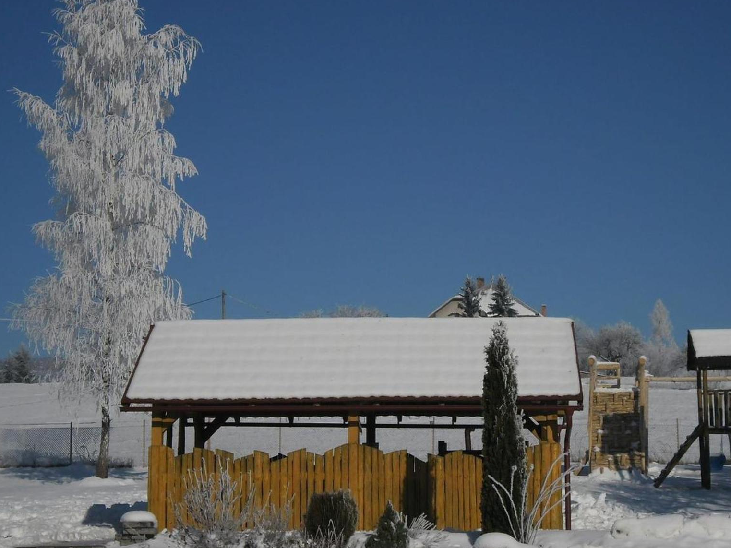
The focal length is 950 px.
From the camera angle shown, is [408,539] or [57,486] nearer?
[408,539]

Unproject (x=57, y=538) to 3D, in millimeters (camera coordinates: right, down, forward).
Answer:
(-5214, 4485, 16324)

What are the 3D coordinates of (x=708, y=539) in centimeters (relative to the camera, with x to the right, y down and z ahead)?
(434, 335, 1182)

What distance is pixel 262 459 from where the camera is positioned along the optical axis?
15911mm

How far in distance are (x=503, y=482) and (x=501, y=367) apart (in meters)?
1.60

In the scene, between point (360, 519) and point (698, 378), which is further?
point (698, 378)

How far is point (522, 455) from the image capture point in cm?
1309

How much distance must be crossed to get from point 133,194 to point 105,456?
747 cm

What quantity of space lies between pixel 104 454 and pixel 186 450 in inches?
329

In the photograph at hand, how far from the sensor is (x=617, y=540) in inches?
475

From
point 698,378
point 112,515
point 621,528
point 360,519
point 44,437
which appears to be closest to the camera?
point 621,528

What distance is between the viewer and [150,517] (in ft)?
50.1

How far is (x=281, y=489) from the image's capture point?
15766 mm

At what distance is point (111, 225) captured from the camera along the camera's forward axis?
26.6 metres

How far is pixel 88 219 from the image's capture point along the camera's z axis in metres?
26.1

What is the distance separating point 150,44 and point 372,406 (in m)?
15.6

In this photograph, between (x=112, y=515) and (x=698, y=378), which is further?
(x=698, y=378)

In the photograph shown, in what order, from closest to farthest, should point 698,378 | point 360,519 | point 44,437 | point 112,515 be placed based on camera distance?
point 360,519 → point 112,515 → point 698,378 → point 44,437

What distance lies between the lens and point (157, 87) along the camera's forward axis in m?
27.3

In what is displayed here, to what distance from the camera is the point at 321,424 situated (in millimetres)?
20318

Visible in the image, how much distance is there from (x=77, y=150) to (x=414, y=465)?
1541cm

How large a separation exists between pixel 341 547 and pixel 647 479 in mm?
16205

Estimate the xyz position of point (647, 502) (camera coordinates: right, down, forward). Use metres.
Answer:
(6.39, 5.17, 21.24)
